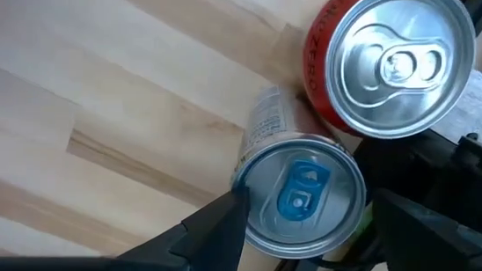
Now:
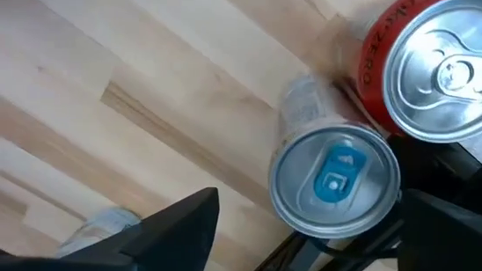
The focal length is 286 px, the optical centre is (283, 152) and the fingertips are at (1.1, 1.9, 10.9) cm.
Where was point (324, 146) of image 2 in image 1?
[285, 163]
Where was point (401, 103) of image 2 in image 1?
[352, 104]
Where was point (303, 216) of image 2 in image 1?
[272, 241]
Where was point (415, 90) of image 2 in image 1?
[362, 88]
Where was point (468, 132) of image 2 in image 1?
[426, 122]
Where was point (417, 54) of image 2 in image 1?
[355, 52]
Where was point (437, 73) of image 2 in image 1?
[380, 68]
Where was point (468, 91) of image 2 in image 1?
[415, 80]
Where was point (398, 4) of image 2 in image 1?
[329, 5]
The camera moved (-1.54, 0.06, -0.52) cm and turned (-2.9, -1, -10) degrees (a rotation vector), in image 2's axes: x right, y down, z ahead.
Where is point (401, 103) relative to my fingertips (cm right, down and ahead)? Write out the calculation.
In image 1: (352, 104)
Lens distortion: small
Without the rotation = (352, 104) rotated by (2.9, 1, 10) degrees = (367, 102)
Parallax in x = 367 - 401 = -34 px
Pixels from centre = 367 - 283 = 84 px
Depth = (focal length · move right - pixels from centre · move ahead) / parallax = (286 · (-1.54) - 84 · (-0.52)) / (-34) = (-440.44 - (-43.68)) / (-34) = -396.76 / (-34) = 11.7 cm
Right of the camera = (x - centre x) · depth / focal length = (401 - 283) · 11.7 / 286 = 4.8 cm
Down from the camera = (y - centre y) · depth / focal length = (103 - 152) · 11.7 / 286 = -2.0 cm
From the fingertips = (right, down, depth) - fingertips = (4.8, -2.0, 11.7) - (1.1, 1.9, 10.9) = (3.7, -3.9, 0.8) cm
If I closed now, would that point be between the fingertips? no
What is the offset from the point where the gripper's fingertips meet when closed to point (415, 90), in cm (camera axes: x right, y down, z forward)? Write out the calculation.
In image 1: (362, 88)
Lens distortion: small
Without the rotation = (362, 88) rotated by (2.9, 1, 10) degrees = (380, 88)
Parallax in x = 380 - 415 = -35 px
Pixels from centre = 380 - 283 = 97 px
Depth = (focal length · move right - pixels from centre · move ahead) / parallax = (286 · (-1.54) - 97 · (-0.52)) / (-35) = (-440.44 - (-50.44)) / (-35) = -390 / (-35) = 11.1 cm
Right of the camera = (x - centre x) · depth / focal length = (415 - 283) · 11.1 / 286 = 5.1 cm
Down from the camera = (y - centre y) · depth / focal length = (90 - 152) · 11.1 / 286 = -2.4 cm
From the fingertips = (right, down, depth) - fingertips = (5.1, -2.4, 11.1) - (1.1, 1.9, 10.9) = (4.0, -4.3, 0.2) cm
If I closed now, would that point be between the fingertips? no
